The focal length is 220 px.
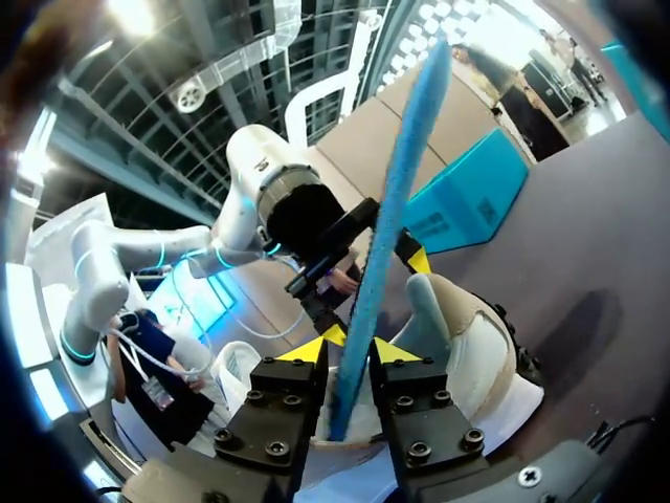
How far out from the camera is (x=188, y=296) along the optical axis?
5.170 ft

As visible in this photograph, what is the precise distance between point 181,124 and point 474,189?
500.1cm

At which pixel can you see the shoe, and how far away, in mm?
(461, 335), 91 mm

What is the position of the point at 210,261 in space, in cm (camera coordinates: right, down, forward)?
(-39.4, 1.0, 54.0)

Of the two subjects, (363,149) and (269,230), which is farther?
(363,149)

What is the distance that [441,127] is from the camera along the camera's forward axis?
5.461 ft

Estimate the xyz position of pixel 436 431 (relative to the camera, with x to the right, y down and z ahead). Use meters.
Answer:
(0.026, 0.052, 0.048)

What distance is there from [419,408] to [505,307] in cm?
19.6

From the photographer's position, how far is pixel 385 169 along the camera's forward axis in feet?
6.148

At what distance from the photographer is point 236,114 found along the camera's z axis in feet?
11.800

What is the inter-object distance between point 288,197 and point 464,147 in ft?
6.904

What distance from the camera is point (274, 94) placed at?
377.4 cm

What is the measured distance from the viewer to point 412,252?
195mm

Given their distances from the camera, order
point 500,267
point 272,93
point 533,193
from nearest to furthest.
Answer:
point 500,267 < point 533,193 < point 272,93

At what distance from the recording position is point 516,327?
15.7 centimetres

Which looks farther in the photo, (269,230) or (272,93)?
(272,93)

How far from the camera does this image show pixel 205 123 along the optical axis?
326.4 cm

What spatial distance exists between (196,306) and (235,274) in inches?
19.21
